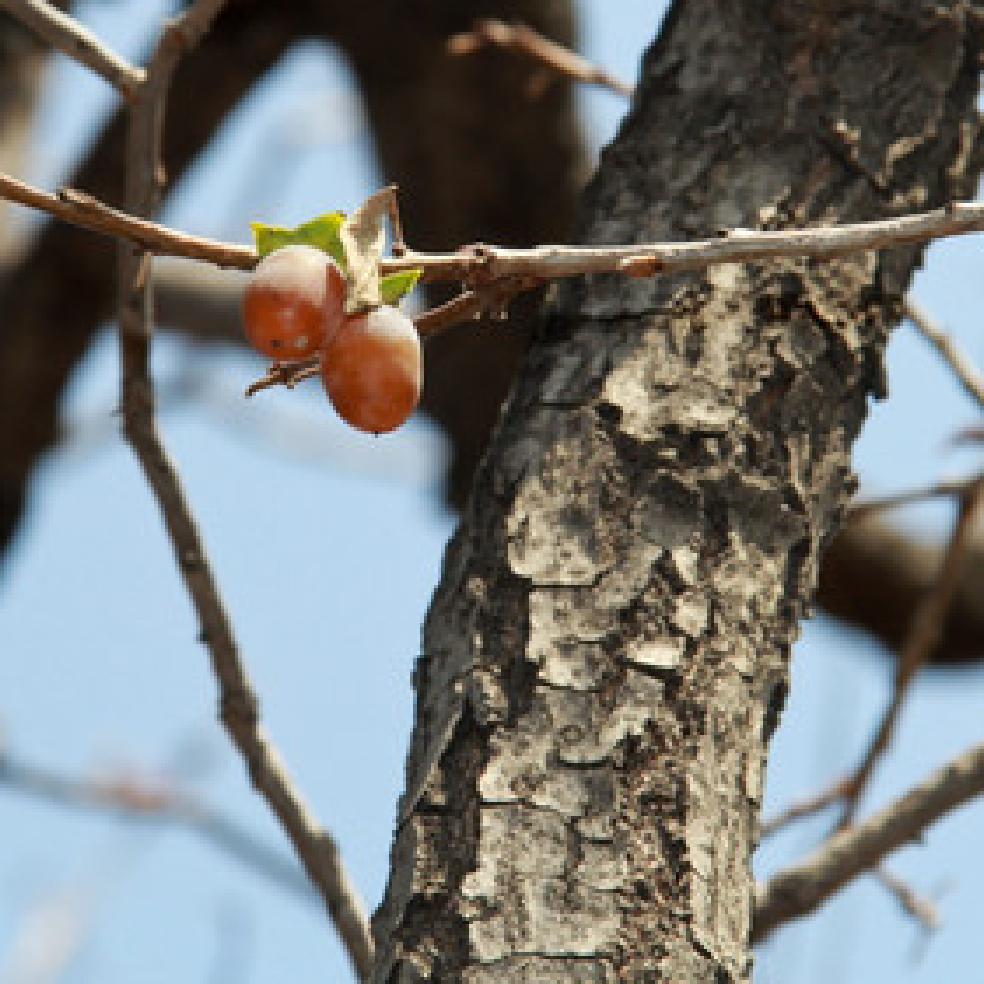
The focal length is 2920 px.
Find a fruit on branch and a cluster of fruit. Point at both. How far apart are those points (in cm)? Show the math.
Fruit on branch: at (376, 369), depth: about 41.5 cm
Cluster of fruit: at (334, 337), depth: about 41.8 cm
Difference across the image: about 0.8 cm
Depth difference = 41.8 - 41.5 = 0.3 cm
Total distance = sqrt(difference across the image^2 + depth difference^2) = sqrt(0.8^2 + 0.3^2) = 0.9 cm
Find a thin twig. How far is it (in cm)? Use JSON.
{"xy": [5, 183], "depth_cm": 39.8}
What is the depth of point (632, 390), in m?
0.488
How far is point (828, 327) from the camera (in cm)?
50.3
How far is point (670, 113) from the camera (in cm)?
52.9
